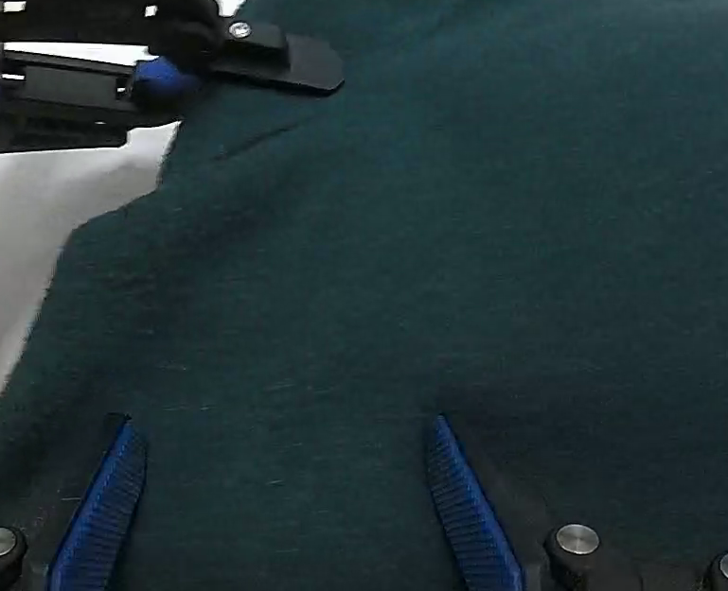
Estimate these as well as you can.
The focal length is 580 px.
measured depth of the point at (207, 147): 135 millimeters
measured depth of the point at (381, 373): 114 millimeters
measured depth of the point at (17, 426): 107 millimeters
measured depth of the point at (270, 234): 129 millimeters
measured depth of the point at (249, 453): 108 millimeters
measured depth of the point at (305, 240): 128 millimeters
